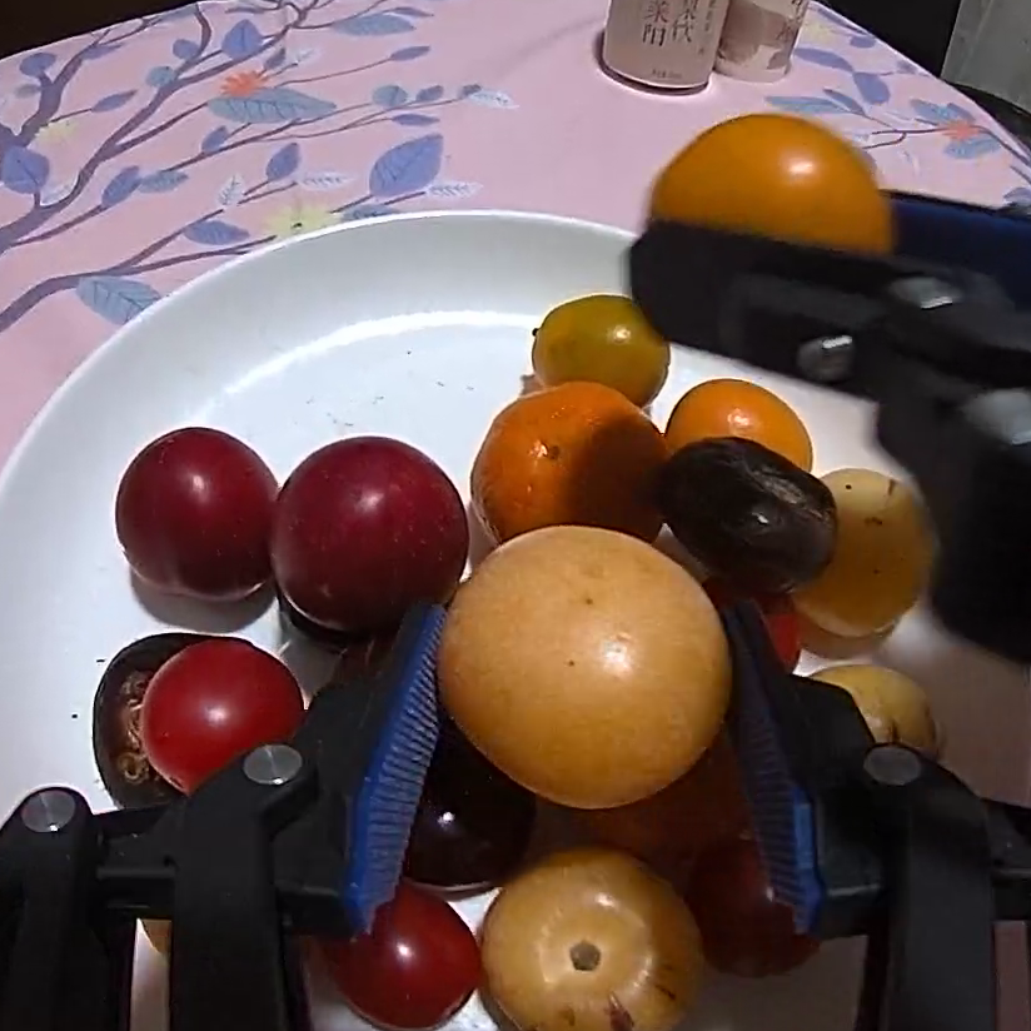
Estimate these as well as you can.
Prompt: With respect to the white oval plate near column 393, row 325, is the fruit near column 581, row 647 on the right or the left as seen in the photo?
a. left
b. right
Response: b

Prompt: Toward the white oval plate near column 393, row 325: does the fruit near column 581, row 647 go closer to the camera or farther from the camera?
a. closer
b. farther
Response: b

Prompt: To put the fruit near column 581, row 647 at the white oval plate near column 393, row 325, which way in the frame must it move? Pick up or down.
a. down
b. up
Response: b

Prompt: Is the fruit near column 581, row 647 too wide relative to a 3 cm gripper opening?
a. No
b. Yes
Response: b

